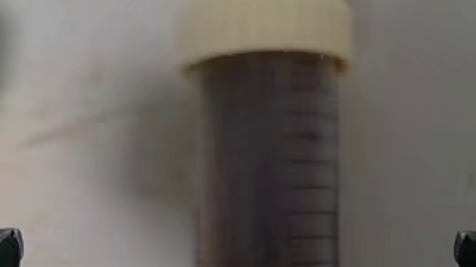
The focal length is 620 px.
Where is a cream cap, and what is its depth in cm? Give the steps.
Position in the image: (255, 18)
Edge pixels: (179, 26), (351, 26)
Span in the image = 351 - 179 = 172 px
True span ~ 3.2 cm
Distance = focal length * true span / span in the image = 620 * 3.2 / 172 = 11.5 cm
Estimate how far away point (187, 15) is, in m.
0.118
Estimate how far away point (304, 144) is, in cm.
10.9
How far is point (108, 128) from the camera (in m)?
0.133
